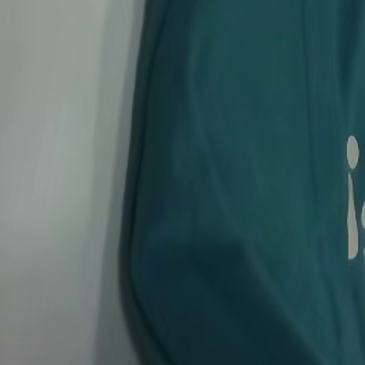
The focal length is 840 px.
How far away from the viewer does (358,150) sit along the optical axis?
13.32 inches

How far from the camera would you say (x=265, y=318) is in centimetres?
21.6

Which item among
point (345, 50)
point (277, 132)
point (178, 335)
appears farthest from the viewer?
point (345, 50)

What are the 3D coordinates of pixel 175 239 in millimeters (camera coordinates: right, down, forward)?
(-2, 14, 209)

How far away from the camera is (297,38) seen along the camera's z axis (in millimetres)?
286

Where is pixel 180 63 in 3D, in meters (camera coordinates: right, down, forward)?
(0.000, -0.031, 0.220)

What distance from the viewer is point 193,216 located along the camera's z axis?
211mm

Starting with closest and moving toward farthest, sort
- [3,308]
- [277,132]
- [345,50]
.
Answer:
[3,308] → [277,132] → [345,50]

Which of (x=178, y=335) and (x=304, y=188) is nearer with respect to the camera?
(x=178, y=335)

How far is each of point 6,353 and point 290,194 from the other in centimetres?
12.0

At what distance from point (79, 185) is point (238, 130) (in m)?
0.061

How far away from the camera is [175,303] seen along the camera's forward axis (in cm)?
21.2

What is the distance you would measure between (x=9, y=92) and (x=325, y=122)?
0.149 meters

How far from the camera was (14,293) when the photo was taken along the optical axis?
183 mm

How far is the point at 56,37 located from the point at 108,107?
23mm

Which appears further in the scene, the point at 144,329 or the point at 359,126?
the point at 359,126

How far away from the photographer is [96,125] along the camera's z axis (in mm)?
208

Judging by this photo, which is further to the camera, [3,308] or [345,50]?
[345,50]

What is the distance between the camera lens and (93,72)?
20.8cm

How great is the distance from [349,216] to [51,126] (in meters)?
0.156

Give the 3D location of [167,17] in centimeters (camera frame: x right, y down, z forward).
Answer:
(-0.4, -4.4, 22.7)

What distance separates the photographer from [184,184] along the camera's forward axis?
21.2 cm

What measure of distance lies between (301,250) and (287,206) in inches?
0.63
